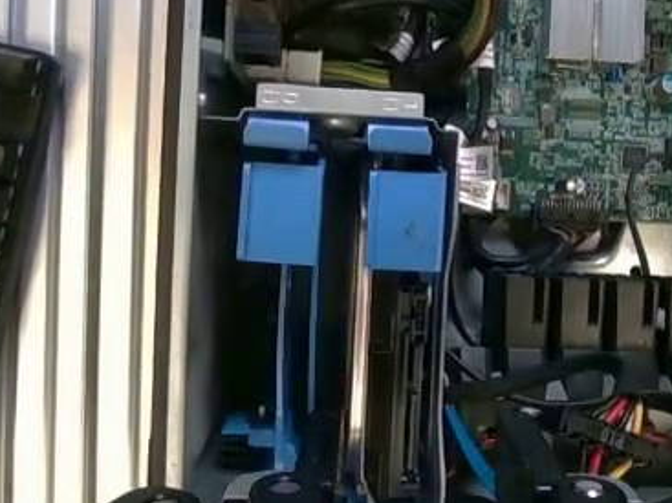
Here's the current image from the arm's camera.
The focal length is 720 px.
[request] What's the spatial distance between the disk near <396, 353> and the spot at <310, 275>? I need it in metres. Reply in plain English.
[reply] Somewhere around 0.045 metres.
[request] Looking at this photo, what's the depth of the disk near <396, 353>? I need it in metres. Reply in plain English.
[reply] Roughly 0.203 metres from the viewpoint.
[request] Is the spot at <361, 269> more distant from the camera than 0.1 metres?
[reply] yep
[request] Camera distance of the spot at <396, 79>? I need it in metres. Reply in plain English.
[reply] 0.258 metres from the camera.
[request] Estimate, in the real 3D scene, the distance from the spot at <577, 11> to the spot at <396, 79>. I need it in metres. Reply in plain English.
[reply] They're about 0.115 metres apart.
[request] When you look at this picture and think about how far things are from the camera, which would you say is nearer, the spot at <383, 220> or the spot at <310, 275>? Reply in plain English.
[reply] Should be the spot at <383, 220>.
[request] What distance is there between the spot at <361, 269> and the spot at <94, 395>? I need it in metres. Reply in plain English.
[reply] Around 0.211 metres, point to point.
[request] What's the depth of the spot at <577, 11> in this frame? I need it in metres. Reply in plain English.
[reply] That's 0.316 metres.
